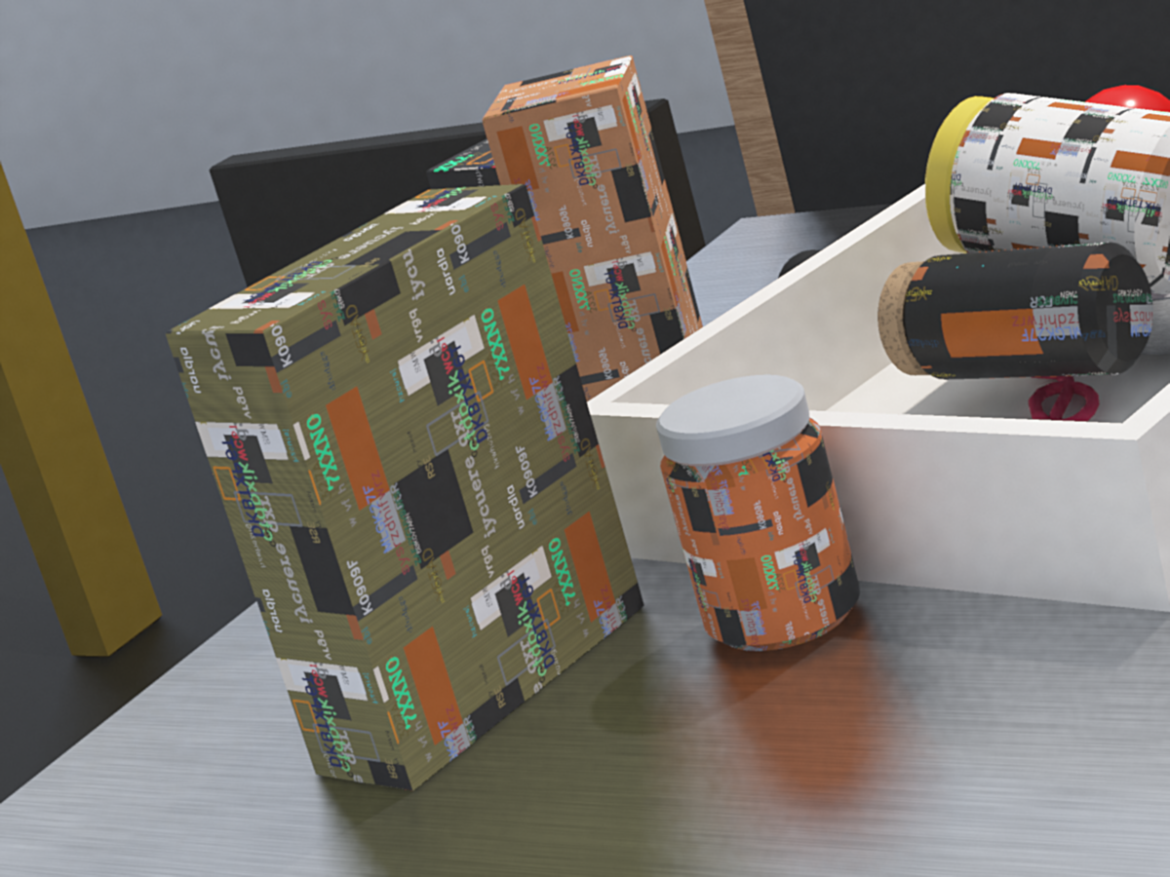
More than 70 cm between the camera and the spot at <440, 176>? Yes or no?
Yes.
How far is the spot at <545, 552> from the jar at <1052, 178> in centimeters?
31.4 cm.
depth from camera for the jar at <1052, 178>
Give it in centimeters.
114.9 cm.
